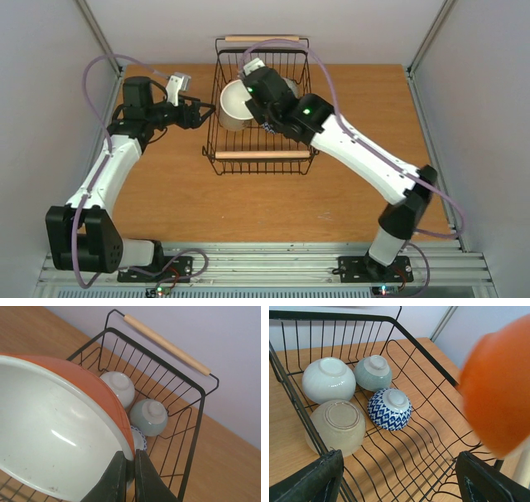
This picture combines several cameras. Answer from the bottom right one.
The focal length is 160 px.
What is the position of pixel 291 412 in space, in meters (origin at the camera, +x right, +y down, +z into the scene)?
(-0.227, 0.020, 0.334)

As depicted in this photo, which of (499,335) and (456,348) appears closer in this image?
(499,335)

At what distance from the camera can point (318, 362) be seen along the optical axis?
1.084 feet

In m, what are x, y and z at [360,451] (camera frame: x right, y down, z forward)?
(-0.081, 0.106, 0.345)

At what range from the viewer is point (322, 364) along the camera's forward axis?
32.6 cm

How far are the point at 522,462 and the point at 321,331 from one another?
1.756ft

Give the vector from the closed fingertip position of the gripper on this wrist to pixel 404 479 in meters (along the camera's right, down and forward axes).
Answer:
(0.013, 0.134, 0.250)

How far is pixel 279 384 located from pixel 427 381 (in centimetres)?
45.1

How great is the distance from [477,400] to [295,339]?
1.588 feet

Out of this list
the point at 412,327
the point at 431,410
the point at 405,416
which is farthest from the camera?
the point at 412,327

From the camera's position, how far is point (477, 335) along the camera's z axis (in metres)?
0.71

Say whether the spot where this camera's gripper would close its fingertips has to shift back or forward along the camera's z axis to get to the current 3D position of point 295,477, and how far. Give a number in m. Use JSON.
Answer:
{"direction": "back", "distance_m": 0.035}

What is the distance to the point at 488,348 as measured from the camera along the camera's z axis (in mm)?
104

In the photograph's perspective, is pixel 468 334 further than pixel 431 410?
Yes

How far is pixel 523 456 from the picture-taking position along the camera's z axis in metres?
0.25

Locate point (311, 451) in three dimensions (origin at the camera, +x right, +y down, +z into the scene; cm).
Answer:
(-16.8, 9.5, 30.7)

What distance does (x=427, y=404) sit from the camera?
522 mm

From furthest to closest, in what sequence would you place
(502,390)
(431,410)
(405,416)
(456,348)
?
(456,348)
(431,410)
(405,416)
(502,390)

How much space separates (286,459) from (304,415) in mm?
152

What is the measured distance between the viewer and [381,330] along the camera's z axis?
58.2 centimetres

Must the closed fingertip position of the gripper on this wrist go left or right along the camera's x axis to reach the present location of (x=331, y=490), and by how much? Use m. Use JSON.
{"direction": "left", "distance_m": 0.035}

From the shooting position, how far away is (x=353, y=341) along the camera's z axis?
1.787ft

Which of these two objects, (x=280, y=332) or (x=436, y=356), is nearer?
(x=280, y=332)

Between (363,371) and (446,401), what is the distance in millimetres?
320

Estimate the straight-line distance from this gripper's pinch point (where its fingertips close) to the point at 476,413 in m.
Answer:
0.06

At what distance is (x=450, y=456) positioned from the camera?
437 mm

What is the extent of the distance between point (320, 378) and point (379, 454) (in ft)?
0.67
